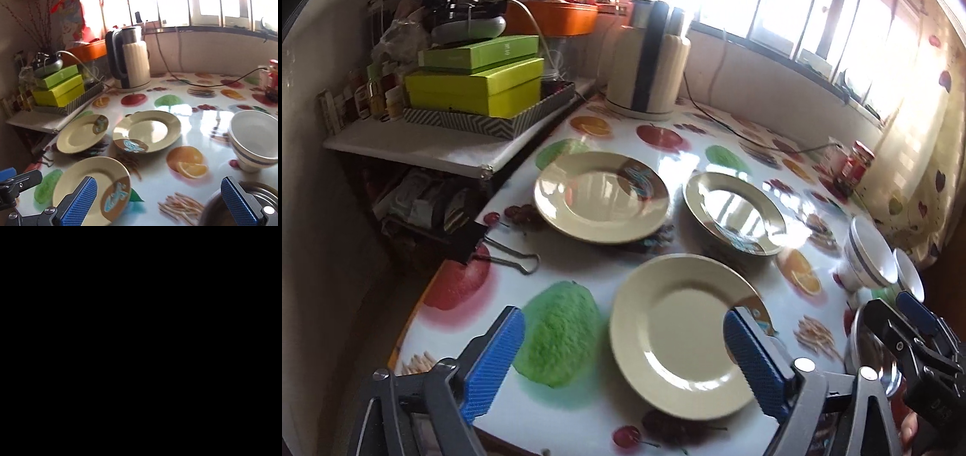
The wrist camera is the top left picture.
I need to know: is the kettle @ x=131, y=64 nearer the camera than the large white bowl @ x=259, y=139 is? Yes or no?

no

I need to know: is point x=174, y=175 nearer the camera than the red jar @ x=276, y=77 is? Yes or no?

yes

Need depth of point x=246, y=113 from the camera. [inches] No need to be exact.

8 inches

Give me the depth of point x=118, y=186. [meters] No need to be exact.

0.22 meters

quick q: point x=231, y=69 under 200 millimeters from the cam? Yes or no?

no

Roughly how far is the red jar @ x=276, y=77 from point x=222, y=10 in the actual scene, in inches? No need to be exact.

15 inches

